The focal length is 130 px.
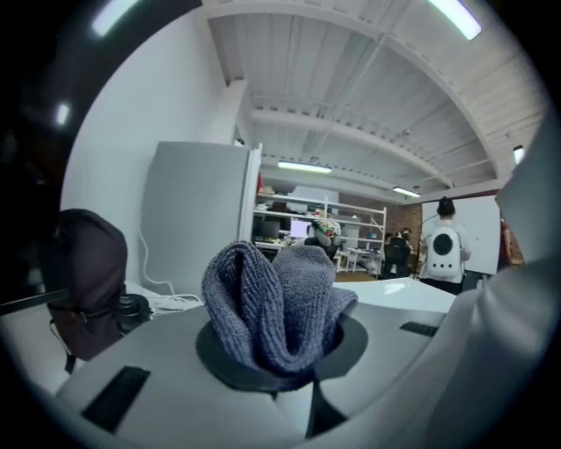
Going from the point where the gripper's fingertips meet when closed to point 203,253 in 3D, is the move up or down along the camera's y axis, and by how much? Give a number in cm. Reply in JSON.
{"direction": "down", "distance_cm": 8.7}

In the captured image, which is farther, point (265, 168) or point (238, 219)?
point (265, 168)

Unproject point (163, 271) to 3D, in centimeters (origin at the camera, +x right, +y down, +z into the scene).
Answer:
(-55.2, 23.5, 49.4)

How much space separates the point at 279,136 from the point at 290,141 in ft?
0.928

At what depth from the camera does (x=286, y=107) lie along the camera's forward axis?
5.436ft

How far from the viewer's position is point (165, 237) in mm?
498

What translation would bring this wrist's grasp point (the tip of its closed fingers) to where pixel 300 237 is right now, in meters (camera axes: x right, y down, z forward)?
(0.452, 0.267, 2.708)

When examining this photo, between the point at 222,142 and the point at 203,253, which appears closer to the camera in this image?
the point at 203,253

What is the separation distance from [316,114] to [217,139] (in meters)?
1.637

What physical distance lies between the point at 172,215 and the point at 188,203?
9.8cm

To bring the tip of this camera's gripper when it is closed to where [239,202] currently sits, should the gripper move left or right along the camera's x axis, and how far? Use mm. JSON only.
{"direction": "left", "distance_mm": 180}

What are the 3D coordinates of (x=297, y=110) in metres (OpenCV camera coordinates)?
(0.294, -1.754, 1.708)

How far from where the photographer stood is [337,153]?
277.4 cm

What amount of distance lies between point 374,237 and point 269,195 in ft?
10.466

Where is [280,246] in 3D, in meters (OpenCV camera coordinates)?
(0.023, 0.492, 2.625)

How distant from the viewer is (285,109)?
1.698 metres

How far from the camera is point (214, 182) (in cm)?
54.0

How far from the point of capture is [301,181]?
147.01 inches

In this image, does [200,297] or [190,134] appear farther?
[190,134]

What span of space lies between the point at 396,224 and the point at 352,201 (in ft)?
6.716

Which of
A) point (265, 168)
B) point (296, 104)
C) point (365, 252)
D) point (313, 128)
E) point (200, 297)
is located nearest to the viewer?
point (200, 297)

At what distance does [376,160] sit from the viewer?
260.8cm

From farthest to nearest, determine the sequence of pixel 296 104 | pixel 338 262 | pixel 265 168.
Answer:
pixel 265 168, pixel 338 262, pixel 296 104

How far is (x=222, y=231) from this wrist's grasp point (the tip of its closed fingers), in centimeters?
51.1

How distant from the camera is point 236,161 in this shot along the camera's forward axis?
559mm

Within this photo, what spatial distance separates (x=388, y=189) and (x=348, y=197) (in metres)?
1.507

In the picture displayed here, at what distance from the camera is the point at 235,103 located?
1.119 m
